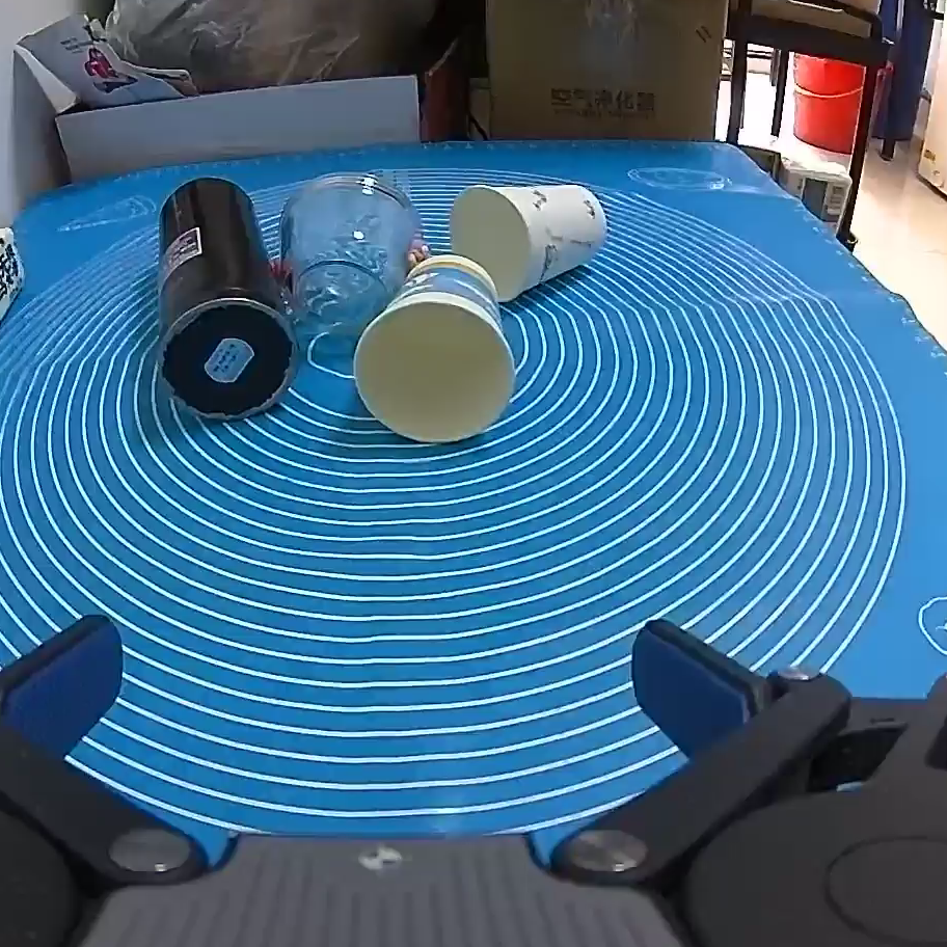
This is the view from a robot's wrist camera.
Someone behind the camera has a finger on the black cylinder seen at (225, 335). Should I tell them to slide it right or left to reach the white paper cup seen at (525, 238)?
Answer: right
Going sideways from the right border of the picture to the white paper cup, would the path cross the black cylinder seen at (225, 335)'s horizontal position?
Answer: no
